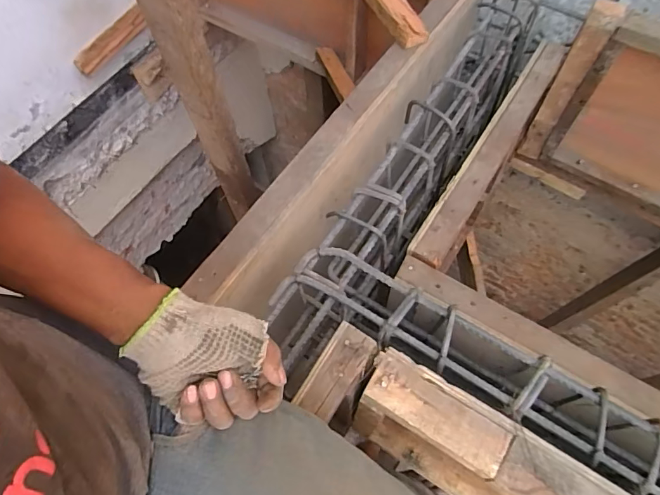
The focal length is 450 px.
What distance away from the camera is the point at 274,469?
0.395 meters

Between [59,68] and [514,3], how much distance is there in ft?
3.563

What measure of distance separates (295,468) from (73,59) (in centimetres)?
119.4

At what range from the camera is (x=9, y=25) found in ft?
3.337

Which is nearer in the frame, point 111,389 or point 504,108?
point 111,389

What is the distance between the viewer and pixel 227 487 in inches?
14.95

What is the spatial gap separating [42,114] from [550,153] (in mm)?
1300

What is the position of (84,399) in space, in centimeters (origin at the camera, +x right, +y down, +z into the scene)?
(-18.2, 11.3, 33.7)

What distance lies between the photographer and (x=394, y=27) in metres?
0.769

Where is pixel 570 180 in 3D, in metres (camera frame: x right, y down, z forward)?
(0.610, -0.170, 1.149)

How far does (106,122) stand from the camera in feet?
4.571

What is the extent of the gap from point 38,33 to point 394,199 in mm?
982

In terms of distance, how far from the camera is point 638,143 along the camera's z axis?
96.9 cm

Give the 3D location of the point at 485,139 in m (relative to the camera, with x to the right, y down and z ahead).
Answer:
(0.281, -0.196, 0.815)

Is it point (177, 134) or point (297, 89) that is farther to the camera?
point (297, 89)

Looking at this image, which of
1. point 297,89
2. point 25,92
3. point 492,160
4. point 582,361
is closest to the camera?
point 582,361

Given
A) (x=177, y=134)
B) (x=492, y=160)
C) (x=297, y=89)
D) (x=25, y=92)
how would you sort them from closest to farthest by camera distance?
1. (x=492, y=160)
2. (x=25, y=92)
3. (x=177, y=134)
4. (x=297, y=89)

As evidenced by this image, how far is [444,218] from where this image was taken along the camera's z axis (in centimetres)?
74.9

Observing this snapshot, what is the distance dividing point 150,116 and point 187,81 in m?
0.886

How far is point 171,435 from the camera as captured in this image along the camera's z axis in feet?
1.261

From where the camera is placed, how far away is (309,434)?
1.433ft

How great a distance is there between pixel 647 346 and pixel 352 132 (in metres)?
1.787

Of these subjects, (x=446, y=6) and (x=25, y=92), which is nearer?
(x=446, y=6)
